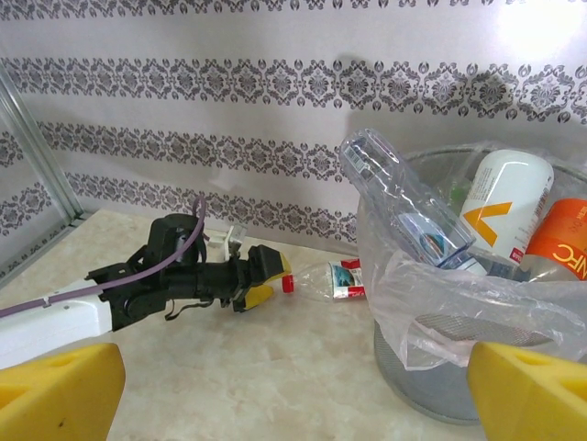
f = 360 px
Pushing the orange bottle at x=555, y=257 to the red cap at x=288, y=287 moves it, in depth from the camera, farther
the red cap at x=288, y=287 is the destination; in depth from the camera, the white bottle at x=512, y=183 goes farther
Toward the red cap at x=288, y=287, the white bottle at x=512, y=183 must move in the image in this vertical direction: down.
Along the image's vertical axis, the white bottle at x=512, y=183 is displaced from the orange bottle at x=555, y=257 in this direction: up.
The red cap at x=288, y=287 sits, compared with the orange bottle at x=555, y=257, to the left in the photo.
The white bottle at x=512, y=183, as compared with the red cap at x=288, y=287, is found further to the right in the image.
